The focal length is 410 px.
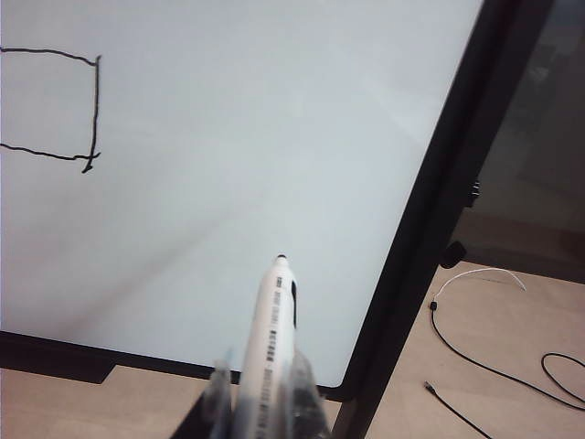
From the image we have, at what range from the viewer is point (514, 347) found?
1651 mm

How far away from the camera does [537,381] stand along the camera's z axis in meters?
1.496

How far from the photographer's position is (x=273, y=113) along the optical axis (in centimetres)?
28.8

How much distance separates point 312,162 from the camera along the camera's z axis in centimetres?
30.2

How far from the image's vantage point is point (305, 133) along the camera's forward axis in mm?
293

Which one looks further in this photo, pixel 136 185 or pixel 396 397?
pixel 396 397

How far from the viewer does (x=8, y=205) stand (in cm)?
32.5

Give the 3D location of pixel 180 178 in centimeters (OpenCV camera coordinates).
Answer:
(-8.7, -2.9, 31.0)

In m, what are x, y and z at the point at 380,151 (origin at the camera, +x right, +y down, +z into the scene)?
(0.059, -0.048, 0.297)

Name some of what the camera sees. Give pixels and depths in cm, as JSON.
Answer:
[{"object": "rectangle", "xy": [64, 110], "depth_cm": 29.1}, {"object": "pen", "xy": [268, 339], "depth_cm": 11.5}]

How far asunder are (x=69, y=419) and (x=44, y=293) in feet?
2.823

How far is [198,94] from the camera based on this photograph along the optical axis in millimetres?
284

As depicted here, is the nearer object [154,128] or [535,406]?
[154,128]

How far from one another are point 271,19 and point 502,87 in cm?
15.0

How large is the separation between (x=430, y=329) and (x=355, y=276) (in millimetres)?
1427

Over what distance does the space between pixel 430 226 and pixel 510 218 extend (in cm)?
206.5

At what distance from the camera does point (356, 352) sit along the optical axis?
377 millimetres

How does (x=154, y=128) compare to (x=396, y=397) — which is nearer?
(x=154, y=128)
